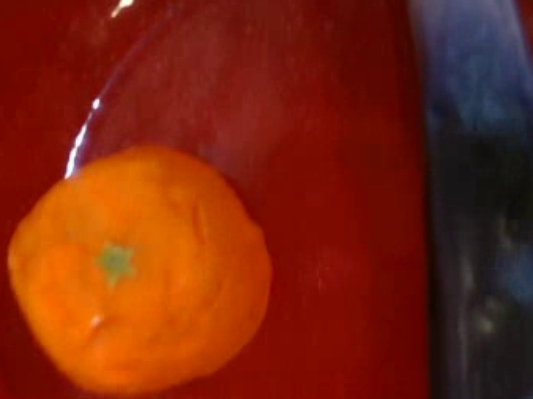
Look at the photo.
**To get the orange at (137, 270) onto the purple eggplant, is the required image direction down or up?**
Down

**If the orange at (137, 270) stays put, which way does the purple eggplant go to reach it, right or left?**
Left

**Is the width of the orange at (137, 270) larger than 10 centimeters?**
No

